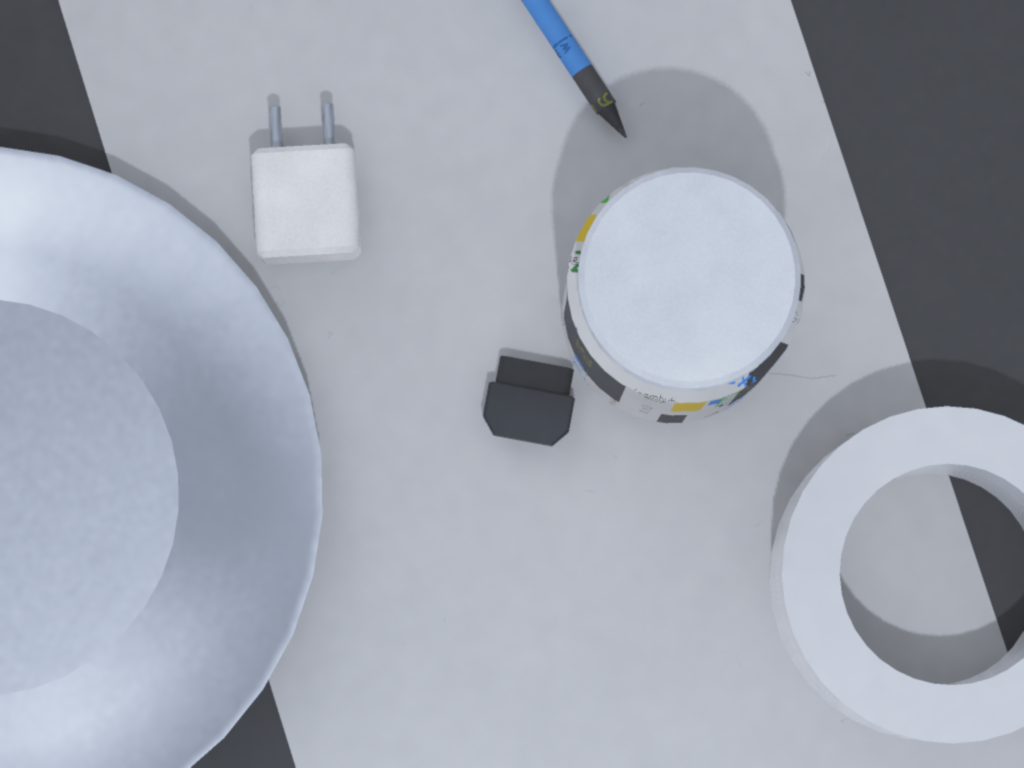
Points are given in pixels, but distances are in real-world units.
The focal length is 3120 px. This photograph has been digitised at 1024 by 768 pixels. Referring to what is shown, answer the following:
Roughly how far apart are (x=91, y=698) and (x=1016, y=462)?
13.19 inches

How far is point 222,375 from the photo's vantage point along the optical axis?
1113mm

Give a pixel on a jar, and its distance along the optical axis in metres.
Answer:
(681,294), 1.023 metres

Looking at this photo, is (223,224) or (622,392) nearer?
(622,392)

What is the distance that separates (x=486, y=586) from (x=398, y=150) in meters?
0.161

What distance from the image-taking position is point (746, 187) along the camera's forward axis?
102.7cm

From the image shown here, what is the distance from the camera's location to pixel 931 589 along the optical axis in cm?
112.0

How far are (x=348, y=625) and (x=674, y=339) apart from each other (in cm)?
17.9

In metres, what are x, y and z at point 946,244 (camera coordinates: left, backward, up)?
(-0.158, -1.133, 0.051)

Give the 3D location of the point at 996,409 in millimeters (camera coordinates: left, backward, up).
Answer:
(-175, -1128, -9)

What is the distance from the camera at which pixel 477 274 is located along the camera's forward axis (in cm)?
113.0

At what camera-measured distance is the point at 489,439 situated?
1124mm

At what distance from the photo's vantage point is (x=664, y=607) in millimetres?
1119

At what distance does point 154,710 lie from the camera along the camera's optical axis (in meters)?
1.100

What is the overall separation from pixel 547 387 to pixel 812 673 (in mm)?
139

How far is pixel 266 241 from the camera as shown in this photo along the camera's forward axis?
1.107m
